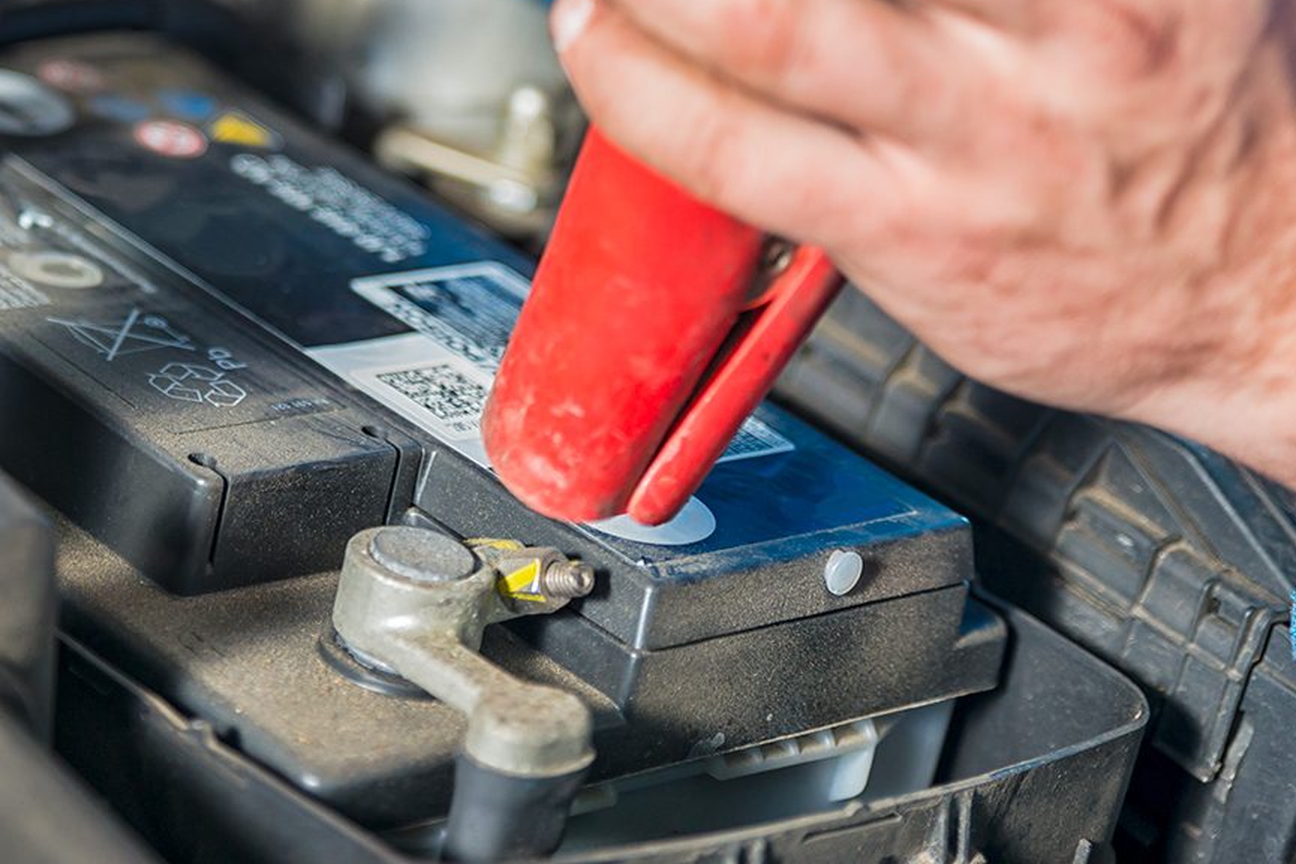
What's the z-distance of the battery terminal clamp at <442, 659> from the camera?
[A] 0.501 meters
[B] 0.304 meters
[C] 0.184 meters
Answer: A
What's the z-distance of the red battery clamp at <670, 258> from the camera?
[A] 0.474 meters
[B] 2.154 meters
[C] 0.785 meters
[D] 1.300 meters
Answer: A
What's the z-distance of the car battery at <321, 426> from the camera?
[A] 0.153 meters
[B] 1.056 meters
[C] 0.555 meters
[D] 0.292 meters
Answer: C
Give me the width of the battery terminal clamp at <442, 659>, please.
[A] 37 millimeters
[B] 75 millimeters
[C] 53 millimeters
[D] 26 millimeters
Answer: A
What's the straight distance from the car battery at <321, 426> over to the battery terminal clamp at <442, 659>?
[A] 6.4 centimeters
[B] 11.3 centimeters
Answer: A
